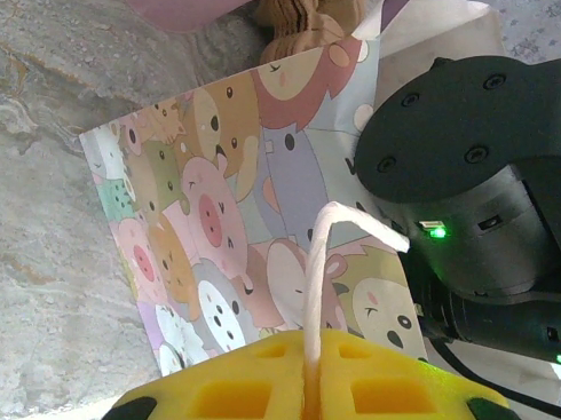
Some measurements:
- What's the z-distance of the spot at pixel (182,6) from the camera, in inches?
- Around 13.7 inches.
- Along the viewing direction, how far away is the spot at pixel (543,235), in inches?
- Roughly 4.7 inches.
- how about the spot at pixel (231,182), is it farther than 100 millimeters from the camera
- yes
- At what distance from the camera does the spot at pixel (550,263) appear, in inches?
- The spot at pixel (550,263) sits about 5.0 inches away.
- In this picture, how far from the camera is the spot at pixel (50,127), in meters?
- The camera is 0.321 meters from the spot at pixel (50,127).
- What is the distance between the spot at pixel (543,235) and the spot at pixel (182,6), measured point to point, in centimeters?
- My estimate is 32.0 centimeters.
